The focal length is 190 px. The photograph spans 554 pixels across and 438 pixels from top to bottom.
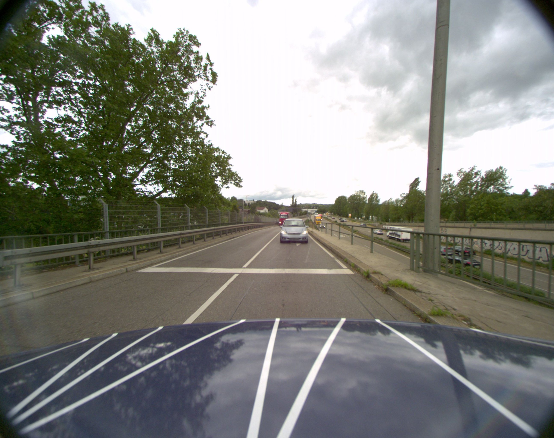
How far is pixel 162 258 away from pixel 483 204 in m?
65.2

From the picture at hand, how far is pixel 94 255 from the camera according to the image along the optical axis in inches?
211

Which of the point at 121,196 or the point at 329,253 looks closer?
the point at 329,253

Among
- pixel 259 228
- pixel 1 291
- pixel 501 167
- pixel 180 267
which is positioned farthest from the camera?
pixel 501 167

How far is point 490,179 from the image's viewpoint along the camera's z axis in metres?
53.2

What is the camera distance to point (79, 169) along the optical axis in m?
7.20

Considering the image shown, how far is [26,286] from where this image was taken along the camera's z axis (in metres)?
4.51

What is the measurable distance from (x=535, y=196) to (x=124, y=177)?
60.2 meters

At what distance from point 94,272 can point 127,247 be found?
3.38ft

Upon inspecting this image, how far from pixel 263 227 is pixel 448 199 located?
62914 mm

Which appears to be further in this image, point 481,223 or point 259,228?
point 481,223

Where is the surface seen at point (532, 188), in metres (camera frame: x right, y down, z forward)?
(46.70, -5.98, 35.76)

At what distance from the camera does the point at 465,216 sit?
57.2 m

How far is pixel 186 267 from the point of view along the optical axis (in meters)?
6.79

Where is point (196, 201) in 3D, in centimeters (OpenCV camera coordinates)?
(-598, -146, 1420)

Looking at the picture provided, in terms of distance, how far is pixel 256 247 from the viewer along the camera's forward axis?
11.4 meters

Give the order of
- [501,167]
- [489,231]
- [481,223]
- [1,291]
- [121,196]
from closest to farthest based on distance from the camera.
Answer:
[1,291] → [121,196] → [489,231] → [481,223] → [501,167]

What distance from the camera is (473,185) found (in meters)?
52.4

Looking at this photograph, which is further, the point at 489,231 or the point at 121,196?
the point at 489,231

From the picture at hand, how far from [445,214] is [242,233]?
79875mm

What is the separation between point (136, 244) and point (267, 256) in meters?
4.87

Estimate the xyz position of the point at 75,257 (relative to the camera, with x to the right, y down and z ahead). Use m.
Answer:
(-5.13, 0.92, 4.93)

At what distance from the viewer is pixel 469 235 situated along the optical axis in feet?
125
